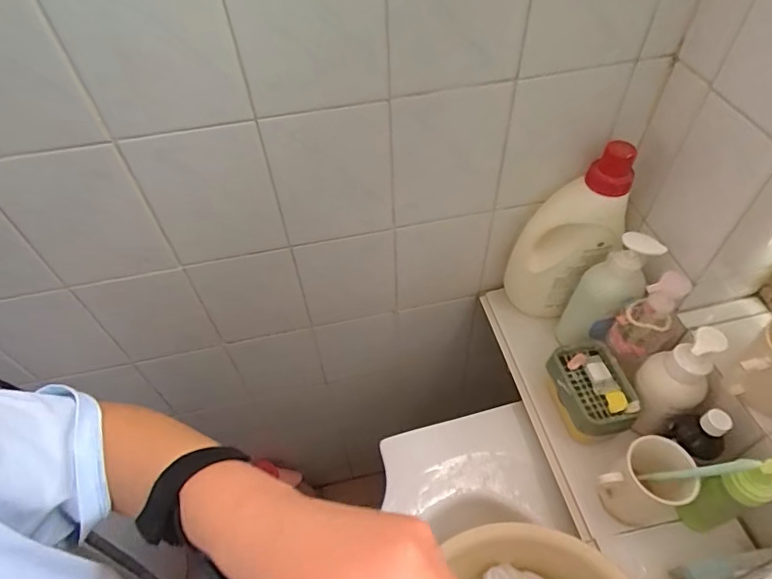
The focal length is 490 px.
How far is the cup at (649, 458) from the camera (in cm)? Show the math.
Endpoints: (614, 518), (684, 450)
Real size ≈ 11.6 cm
Size in pixels = √((684 - 614)² + (518 - 450)²) = 98 px
Distance = focal length · real size / size in pixels = 490 · 11.6 / 98 = 58.0 cm
